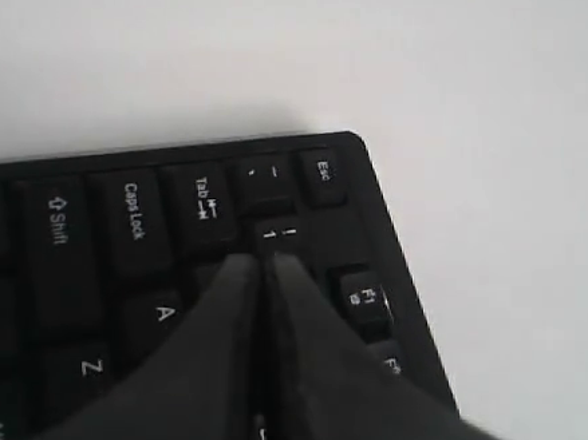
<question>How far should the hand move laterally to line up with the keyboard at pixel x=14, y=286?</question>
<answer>0.056 metres left</answer>
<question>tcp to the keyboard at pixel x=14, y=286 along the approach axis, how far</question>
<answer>Approx. 0.033 metres</answer>
